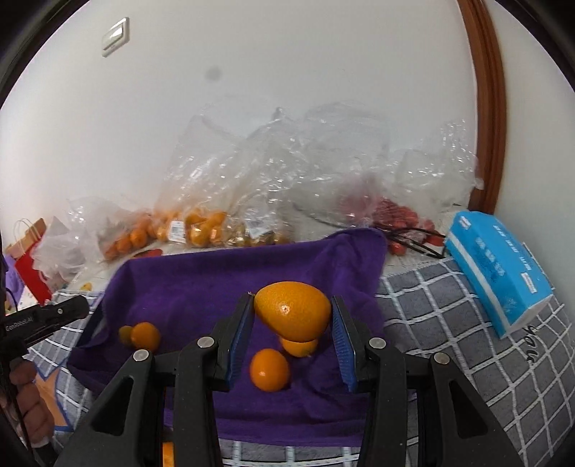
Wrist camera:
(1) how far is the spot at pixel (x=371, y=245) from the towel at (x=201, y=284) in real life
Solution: About 226 mm
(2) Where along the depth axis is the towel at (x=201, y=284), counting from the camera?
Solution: About 275 mm
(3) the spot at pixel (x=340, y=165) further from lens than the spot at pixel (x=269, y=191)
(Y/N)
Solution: N
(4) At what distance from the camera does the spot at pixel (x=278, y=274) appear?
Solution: About 268 mm
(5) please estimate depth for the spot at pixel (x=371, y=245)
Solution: About 267 mm
